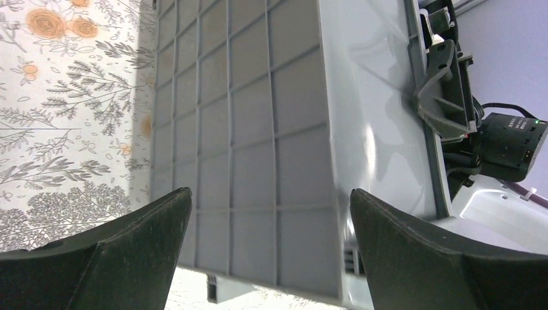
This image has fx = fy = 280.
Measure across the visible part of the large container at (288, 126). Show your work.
True size ≈ 31.8 cm
Edges: (152, 154), (439, 154)
Apparent size = 439 − 152 = 287 px
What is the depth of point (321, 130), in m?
0.165
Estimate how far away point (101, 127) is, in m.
0.369
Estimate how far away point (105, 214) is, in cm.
35.6
